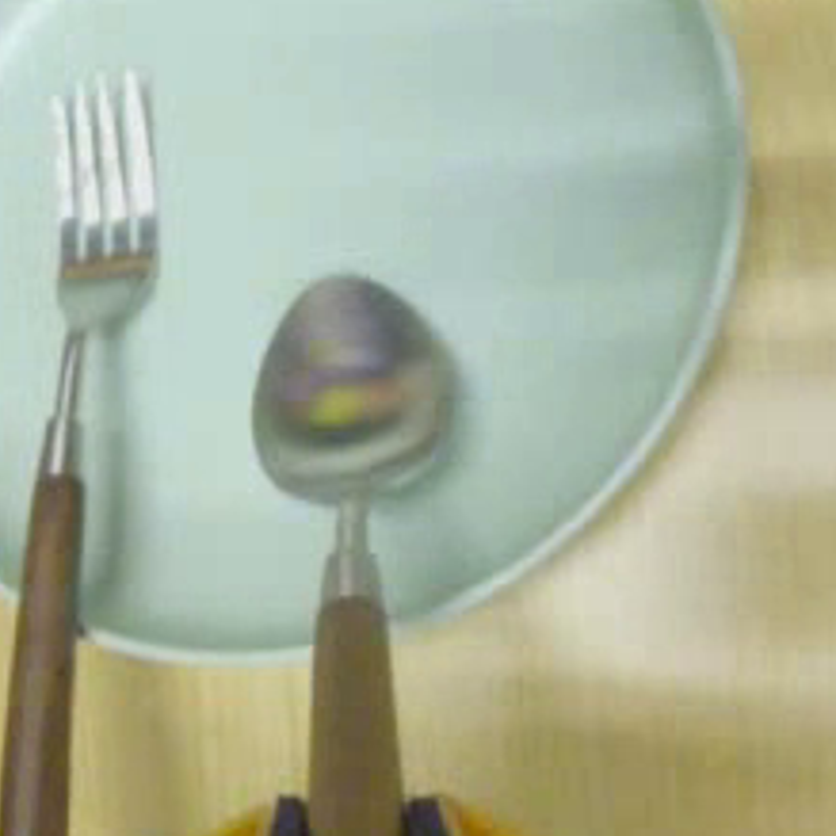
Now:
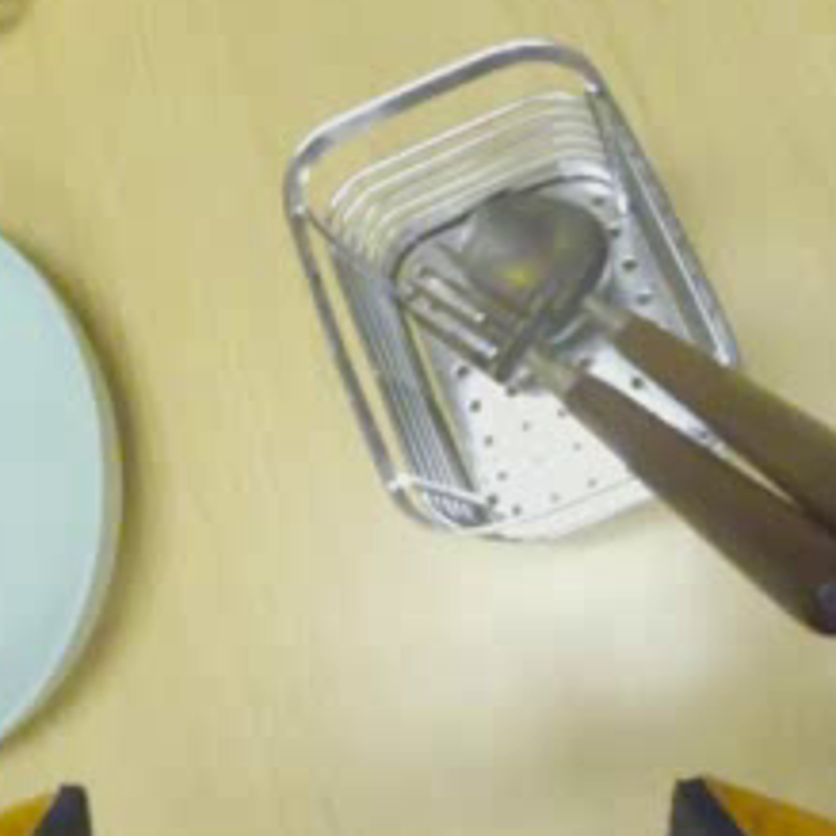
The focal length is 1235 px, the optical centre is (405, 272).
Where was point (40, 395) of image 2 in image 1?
[583, 66]
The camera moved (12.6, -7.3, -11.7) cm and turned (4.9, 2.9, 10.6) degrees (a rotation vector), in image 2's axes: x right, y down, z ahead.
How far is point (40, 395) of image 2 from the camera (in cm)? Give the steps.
Same point in image 1: (583, 66)
Lens distortion: too large to triangulate
Depth by eye ≈ 36.0 cm
